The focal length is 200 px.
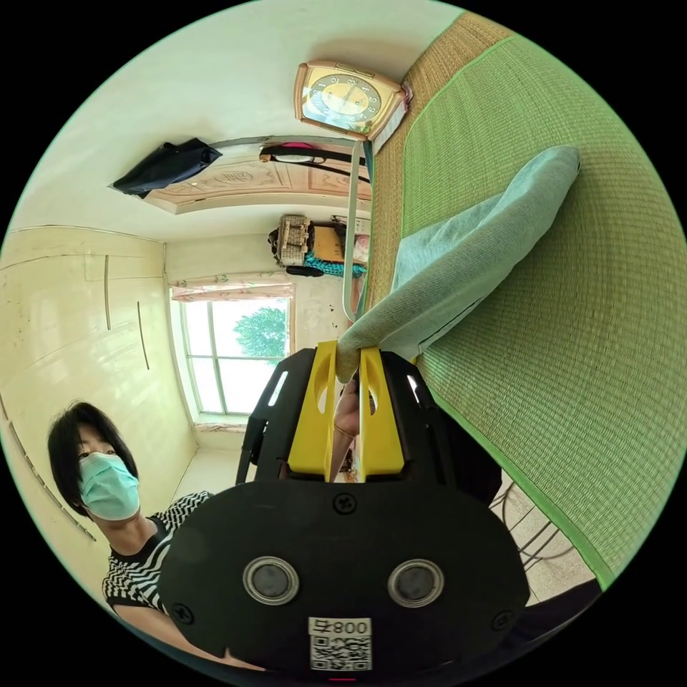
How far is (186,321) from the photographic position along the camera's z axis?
262.1 centimetres

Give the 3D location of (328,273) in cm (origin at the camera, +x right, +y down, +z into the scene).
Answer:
(-20.7, -91.0, 229.0)

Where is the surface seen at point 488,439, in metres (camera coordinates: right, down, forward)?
(0.183, 0.114, 0.203)

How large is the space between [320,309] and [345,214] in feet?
4.284

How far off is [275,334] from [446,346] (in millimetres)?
2800

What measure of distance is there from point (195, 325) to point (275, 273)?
166.3 centimetres

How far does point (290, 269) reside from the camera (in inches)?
86.51

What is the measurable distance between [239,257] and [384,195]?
2357mm

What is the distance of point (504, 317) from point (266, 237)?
2.694 meters

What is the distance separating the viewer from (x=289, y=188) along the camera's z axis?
1.249 metres

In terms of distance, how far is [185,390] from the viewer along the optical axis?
2.819 metres

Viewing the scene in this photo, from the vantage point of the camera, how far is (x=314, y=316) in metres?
2.676

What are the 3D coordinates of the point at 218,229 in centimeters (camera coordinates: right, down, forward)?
(-150.9, -143.4, 185.6)

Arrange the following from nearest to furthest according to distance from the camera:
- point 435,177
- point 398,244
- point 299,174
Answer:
point 435,177
point 398,244
point 299,174

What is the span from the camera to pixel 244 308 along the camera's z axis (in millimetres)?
2643

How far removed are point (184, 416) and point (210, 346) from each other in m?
1.480

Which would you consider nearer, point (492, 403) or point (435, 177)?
point (492, 403)

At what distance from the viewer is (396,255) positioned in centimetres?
50.1

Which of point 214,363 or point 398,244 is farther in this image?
point 214,363

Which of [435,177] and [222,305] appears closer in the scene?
[435,177]

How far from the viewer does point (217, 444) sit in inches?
124.39

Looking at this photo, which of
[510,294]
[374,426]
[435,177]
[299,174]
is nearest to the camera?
[374,426]

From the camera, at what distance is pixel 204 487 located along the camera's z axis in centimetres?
237.8
